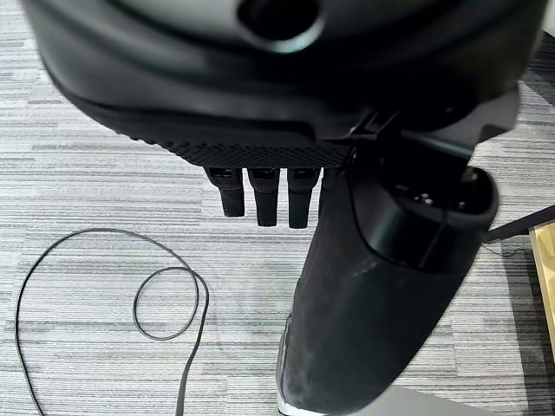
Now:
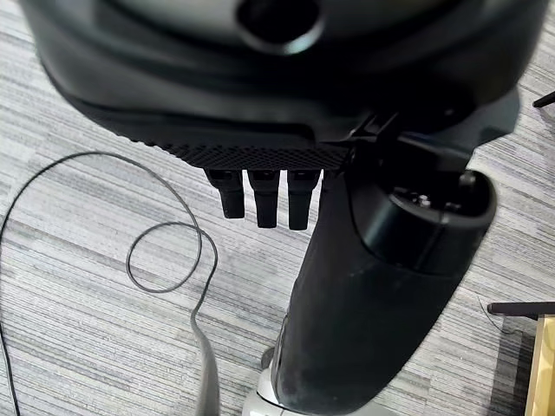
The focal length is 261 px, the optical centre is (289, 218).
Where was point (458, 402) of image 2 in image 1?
[484, 337]
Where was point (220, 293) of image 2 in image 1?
[229, 317]
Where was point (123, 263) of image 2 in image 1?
[132, 323]
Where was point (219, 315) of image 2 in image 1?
[236, 338]
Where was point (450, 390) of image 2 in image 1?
[473, 328]
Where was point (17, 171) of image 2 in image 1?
[11, 276]
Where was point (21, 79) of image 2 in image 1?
out of view
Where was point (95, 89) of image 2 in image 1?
on the gripper
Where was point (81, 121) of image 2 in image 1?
[51, 211]
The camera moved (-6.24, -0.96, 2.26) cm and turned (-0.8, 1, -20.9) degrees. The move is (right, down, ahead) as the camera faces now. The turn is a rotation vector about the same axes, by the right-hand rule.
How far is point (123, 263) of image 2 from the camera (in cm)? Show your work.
In image 1: (132, 323)
Lens distortion: small
Without the rotation = (132, 323) rotated by (0.8, -1, 20.9) degrees = (100, 256)
Disparity in x = 100 − 123 = -23 px
Pixels from centre = 100 − 289 = -189 px
Depth = (focal length × move right − pixels from centre × move ahead) / disparity = (261 × (-6.24) − (-189) × 2.26) / (-23) = (-1628.64 − (-427.14)) / (-23) = -1201.5 / (-23) = 52.2 cm
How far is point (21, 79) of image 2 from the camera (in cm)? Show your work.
In image 1: out of view, so can't triangulate
Depth ≈ 54.3 cm
